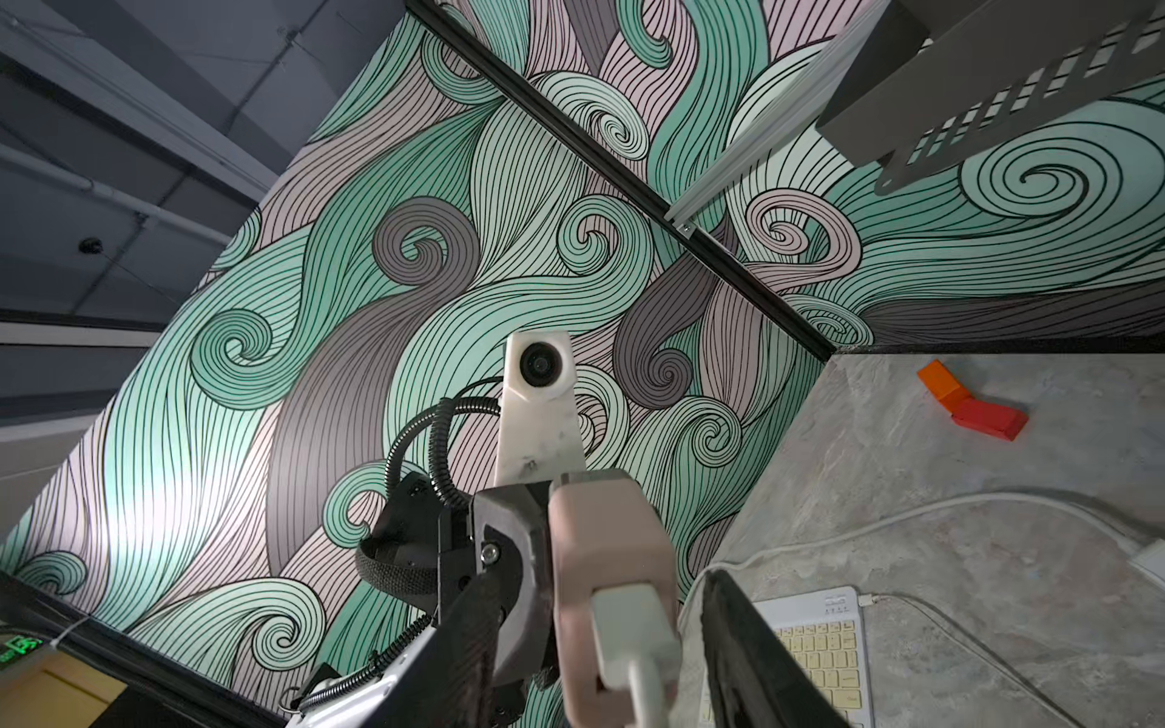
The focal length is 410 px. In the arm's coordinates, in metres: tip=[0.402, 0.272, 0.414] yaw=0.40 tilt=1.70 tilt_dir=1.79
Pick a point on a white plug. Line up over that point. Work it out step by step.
White plug: pixel (637, 643)
Spot straight below the gripper: (595, 593)
Offset right in the picture ≈ 0.010 m
Offset up in the picture ≈ -0.018 m
Picture right, in the arm's axes = (cos(yaw), sin(yaw)) = (cos(0.40), sin(0.40)) = (0.921, 0.389)
Picture up, in the arm's axes = (-sin(yaw), cos(yaw)) = (-0.389, 0.921)
Move = offset right * picture right + offset up * picture up = 0.010 * (0.921, 0.389) + (-0.018) * (-0.389, 0.921) = (0.016, -0.013) m
Goal = tip + move = (0.402, 0.272) + (0.016, -0.013) = (0.418, 0.259) m
Length of the move = sqrt(0.016^2 + (-0.013)^2) = 0.021 m
Lined up to begin with (within 0.02 m)? 0.021 >= 0.02, so no
